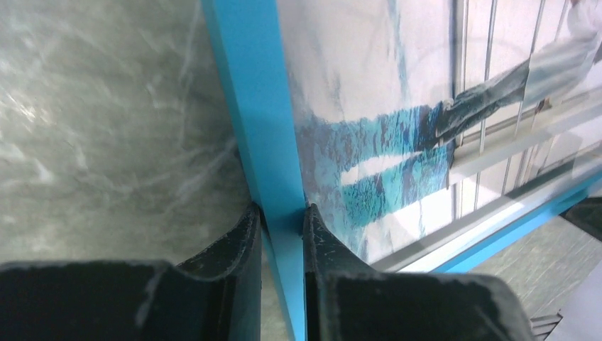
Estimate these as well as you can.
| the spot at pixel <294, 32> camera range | 12.0 cm |
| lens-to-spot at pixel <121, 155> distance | 11.3 cm |
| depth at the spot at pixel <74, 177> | 10.9 cm |
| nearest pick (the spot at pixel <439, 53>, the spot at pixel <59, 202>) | The spot at pixel <59, 202> |
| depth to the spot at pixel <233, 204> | 14.6 cm |
